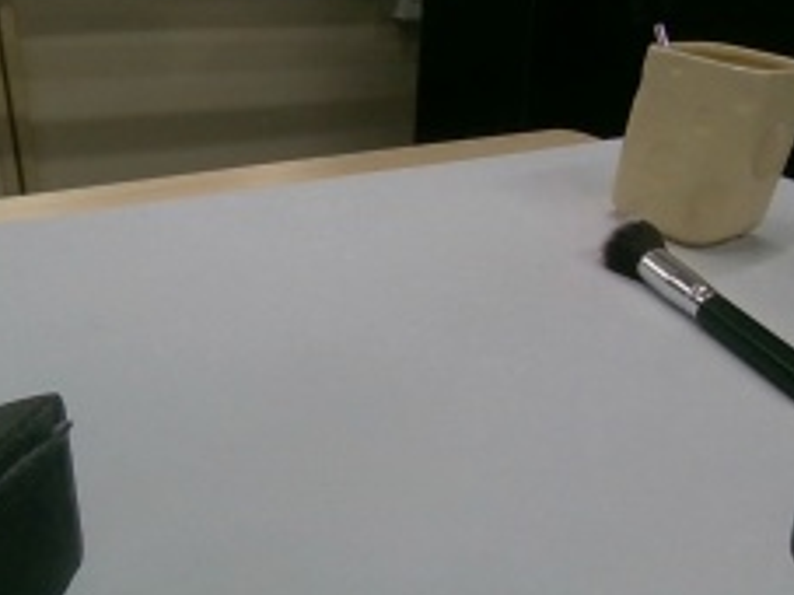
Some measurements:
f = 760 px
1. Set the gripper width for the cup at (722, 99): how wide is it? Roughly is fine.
Around 9 centimetres.
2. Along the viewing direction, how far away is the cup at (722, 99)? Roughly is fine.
Around 43 centimetres.
